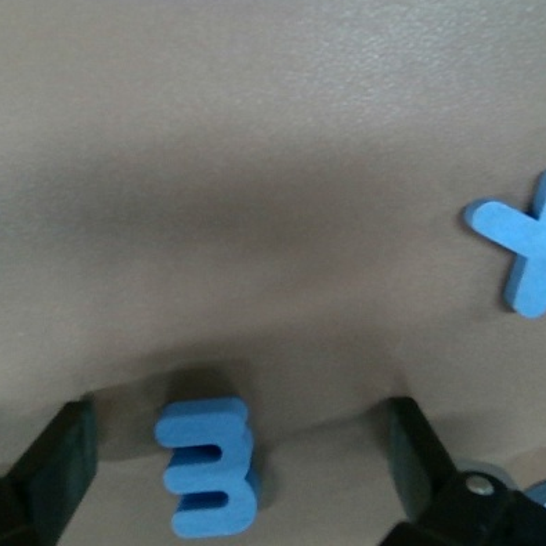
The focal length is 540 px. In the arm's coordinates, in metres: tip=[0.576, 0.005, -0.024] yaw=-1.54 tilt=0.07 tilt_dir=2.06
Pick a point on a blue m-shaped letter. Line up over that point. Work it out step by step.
Blue m-shaped letter: pixel (208, 466)
Spot straight below the gripper: (241, 411)
Error right in the image ≈ -0.005 m
Error up in the image ≈ -0.002 m
Image right, in the arm's axes = (cos(yaw), sin(yaw)) = (cos(-1.54), sin(-1.54)) = (0.031, -1.000)
Image up, in the arm's axes = (-sin(yaw), cos(yaw)) = (1.000, 0.031)
Move = error right × image right + error up × image up = -0.005 × (0.031, -1.000) + (-0.002) × (1.000, 0.031) = (-0.002, 0.005) m
Goal = tip + move = (0.576, 0.005) + (-0.002, 0.005) = (0.574, 0.010) m
Distance to move = √((-0.002)² + 0.005²) = 0.005 m
Lined up before moving (within 0.02 m)? 0.005 < 0.02, so yes
